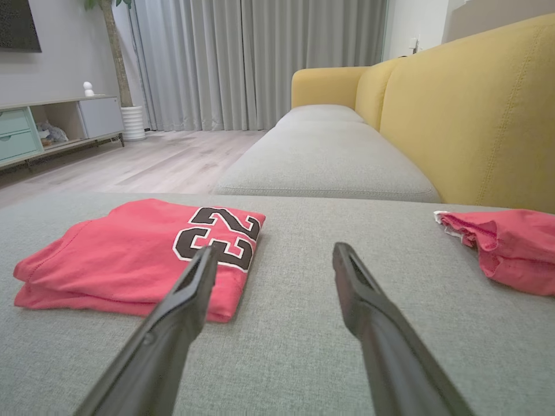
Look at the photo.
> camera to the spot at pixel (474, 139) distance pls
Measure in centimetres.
The depth is 58.0 cm.
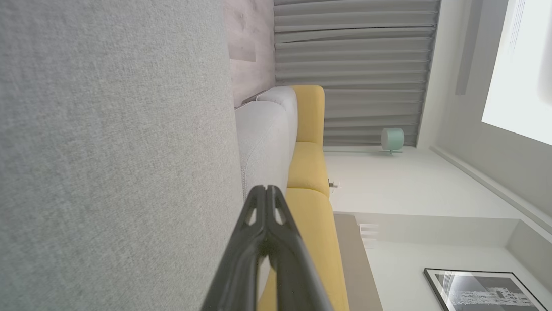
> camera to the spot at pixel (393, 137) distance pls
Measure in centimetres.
The depth is 302.8 cm.
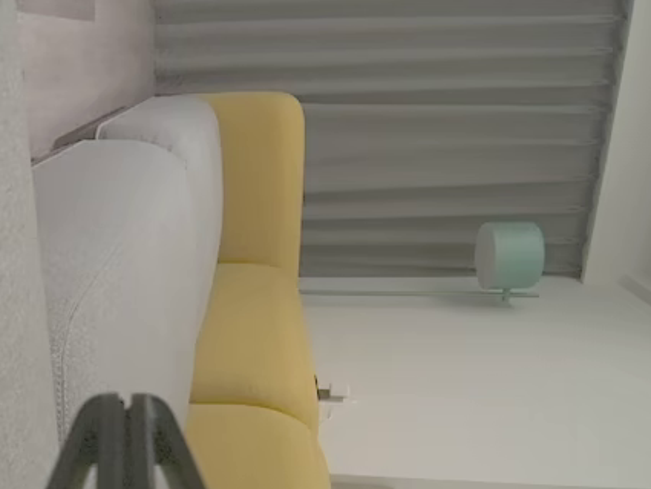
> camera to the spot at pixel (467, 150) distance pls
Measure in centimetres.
The depth is 368.9 cm.
